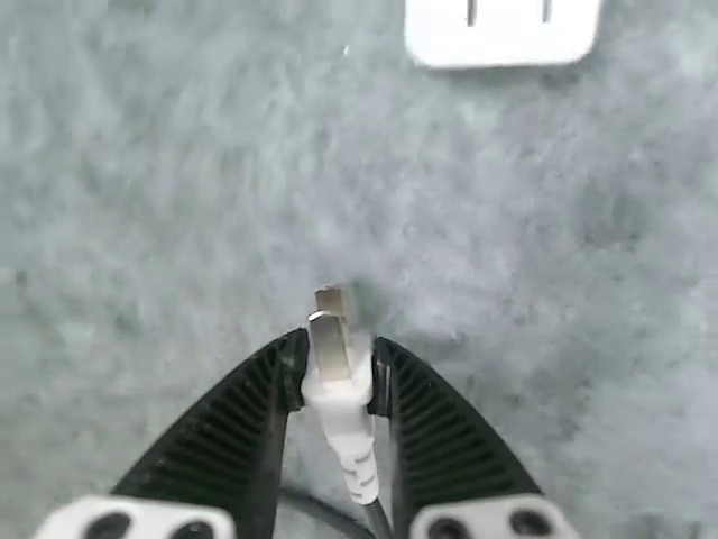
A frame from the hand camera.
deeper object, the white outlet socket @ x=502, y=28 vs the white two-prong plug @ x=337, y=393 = white two-prong plug
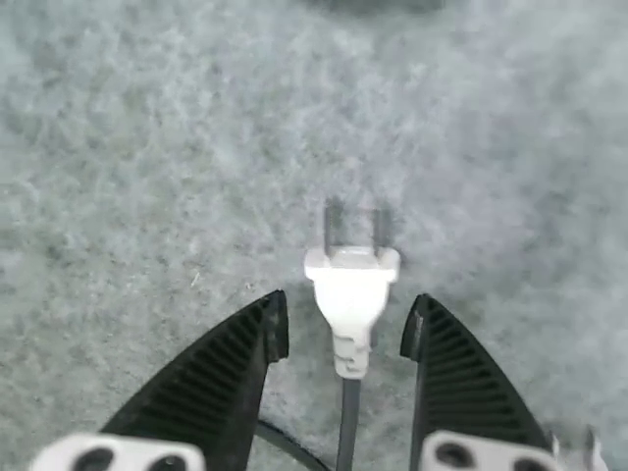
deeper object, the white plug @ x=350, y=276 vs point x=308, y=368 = point x=308, y=368
